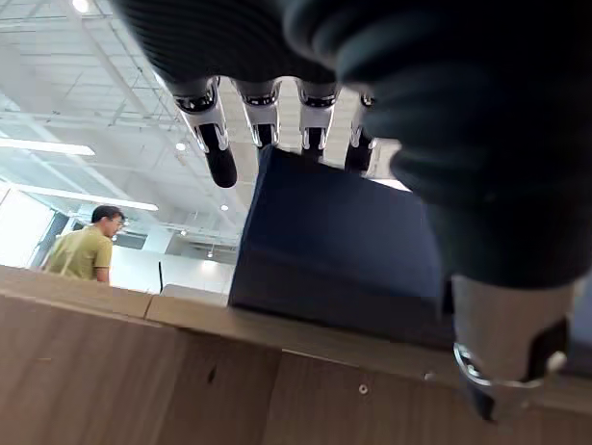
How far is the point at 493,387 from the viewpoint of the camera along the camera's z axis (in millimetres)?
70

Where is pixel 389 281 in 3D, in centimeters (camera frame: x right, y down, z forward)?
(4.4, 2.8, 13.5)

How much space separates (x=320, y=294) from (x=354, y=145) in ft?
0.294

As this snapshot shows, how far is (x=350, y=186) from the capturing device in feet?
0.501

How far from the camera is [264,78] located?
8.6 centimetres

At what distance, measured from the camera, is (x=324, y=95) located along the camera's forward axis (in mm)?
138

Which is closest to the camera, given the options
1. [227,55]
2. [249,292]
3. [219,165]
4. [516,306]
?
[516,306]

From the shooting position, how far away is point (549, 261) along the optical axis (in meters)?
0.047

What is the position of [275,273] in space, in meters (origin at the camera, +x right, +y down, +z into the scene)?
(-0.010, 0.024, 0.137)

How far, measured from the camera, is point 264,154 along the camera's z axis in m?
0.134

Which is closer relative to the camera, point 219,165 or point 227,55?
point 227,55

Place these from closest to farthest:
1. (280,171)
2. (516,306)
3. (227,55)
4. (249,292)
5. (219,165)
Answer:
(516,306), (227,55), (280,171), (249,292), (219,165)

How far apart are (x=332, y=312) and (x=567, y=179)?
126 millimetres

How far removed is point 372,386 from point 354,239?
0.337 meters

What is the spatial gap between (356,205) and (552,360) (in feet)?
0.326

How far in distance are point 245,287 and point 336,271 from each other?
4.8cm

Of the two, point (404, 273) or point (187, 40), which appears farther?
point (404, 273)

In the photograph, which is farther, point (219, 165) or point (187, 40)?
point (219, 165)

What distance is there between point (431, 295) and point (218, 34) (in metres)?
0.132

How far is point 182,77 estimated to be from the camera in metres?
0.086

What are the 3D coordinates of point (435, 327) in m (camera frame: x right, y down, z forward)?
(0.074, 0.056, 0.150)

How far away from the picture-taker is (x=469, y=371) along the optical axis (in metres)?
0.072

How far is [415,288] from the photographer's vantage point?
13.5 cm
